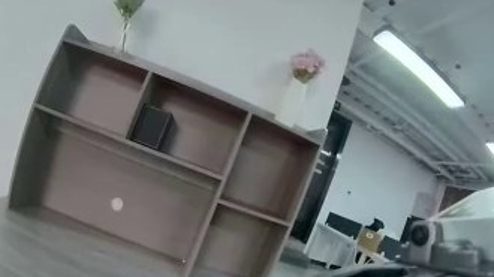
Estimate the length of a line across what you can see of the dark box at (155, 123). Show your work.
Real size ~ 8.1 cm
Edge pixels: (146, 145), (161, 109)
Apparent size = sqrt((161 - 146)**2 + (145 - 109)**2) = 39 px
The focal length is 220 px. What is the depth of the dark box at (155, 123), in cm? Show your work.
Distance from the camera = focal length * real size / apparent size = 220 * 8.1 / 39 = 45.7 cm
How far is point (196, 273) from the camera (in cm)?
50.7
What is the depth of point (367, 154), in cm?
294.9
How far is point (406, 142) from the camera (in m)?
2.773
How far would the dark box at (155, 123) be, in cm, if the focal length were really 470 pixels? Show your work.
Distance from the camera = focal length * real size / apparent size = 470 * 8.1 / 39 = 97.6 cm
